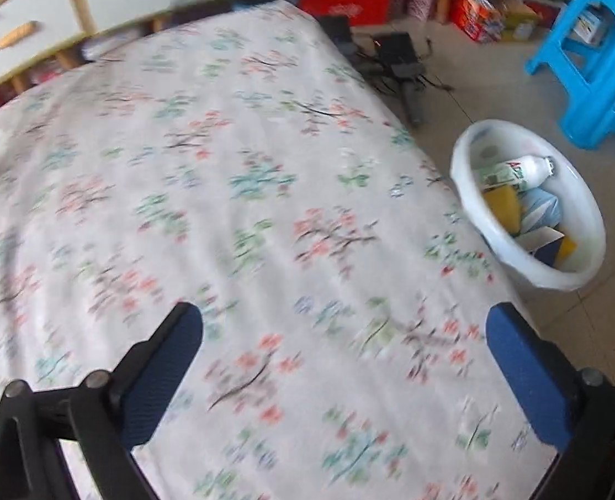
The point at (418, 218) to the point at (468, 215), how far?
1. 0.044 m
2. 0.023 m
1
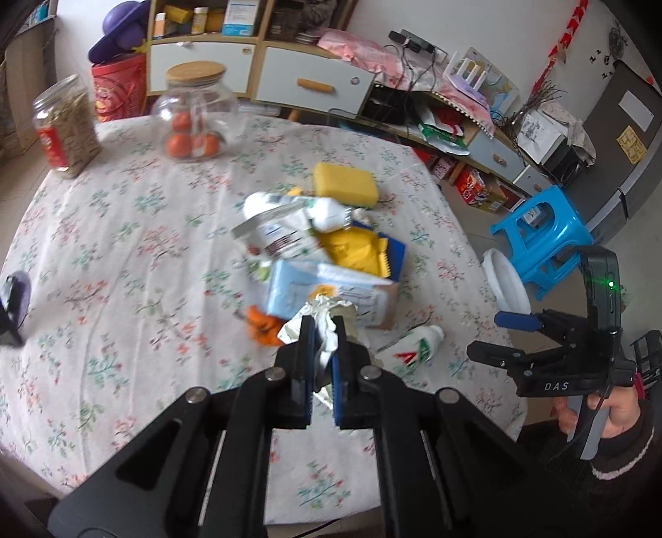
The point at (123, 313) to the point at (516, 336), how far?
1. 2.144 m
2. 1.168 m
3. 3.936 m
2
